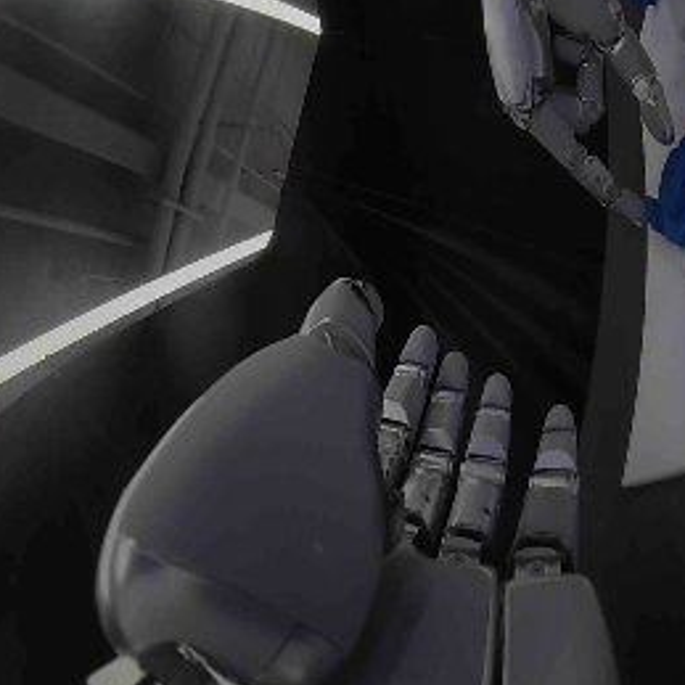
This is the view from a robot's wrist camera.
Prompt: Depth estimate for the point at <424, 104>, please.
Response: Seen from the camera, the point at <424, 104> lies at a depth of 1.16 metres.

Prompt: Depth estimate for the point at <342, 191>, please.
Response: Seen from the camera, the point at <342, 191> lies at a depth of 1.30 metres.

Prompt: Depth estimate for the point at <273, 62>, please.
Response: Seen from the camera, the point at <273, 62> lies at a depth of 2.54 metres.

